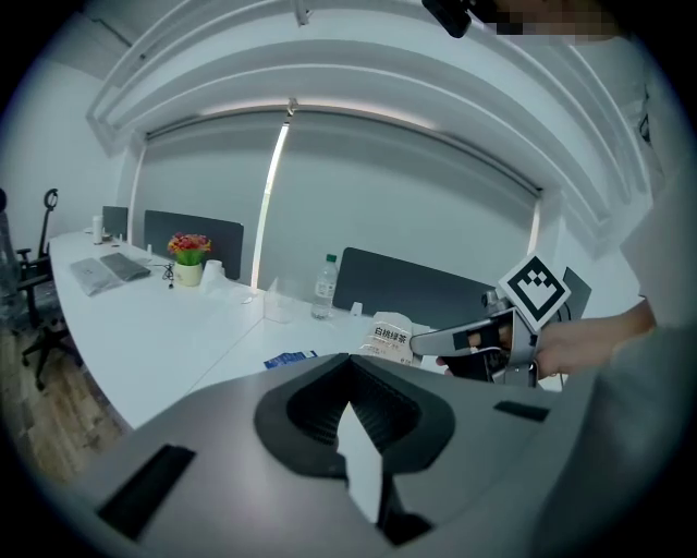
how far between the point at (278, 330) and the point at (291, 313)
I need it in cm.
7.6 centimeters
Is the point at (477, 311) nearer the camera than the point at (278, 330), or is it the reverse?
The point at (278, 330)
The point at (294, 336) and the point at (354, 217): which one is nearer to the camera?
The point at (294, 336)
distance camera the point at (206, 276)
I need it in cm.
48.1 centimeters
